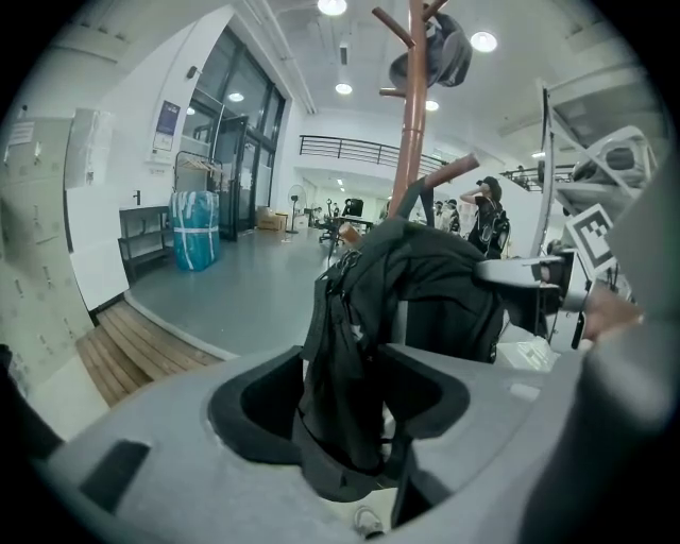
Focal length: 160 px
At what distance from the camera does the point at (290, 311) appear?
=> Around 4.2 ft.
Which one is less deep in the scene, the point at (332, 187) or the point at (267, 256)?
=> The point at (267, 256).
Which object has the greater depth, the point at (347, 130) or the point at (226, 270)?
=> The point at (347, 130).
